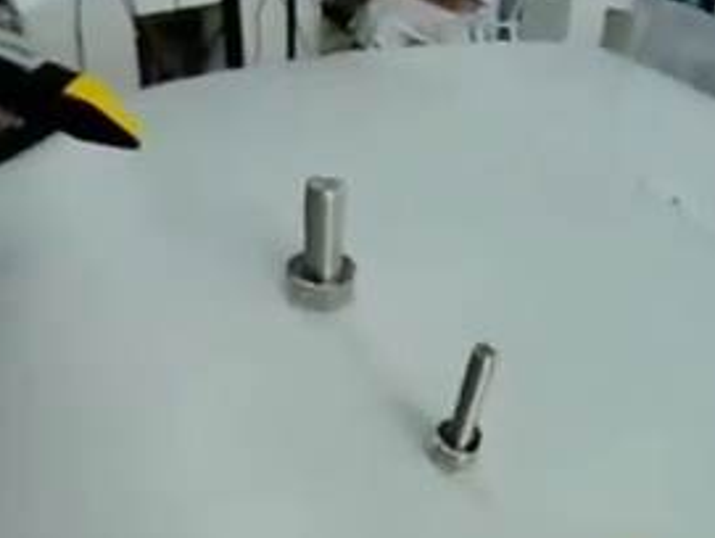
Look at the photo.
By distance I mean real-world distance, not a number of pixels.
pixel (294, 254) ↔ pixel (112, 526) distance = 19.2 cm
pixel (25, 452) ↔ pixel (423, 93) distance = 53.8 cm
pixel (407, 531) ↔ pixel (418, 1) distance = 193.3 cm
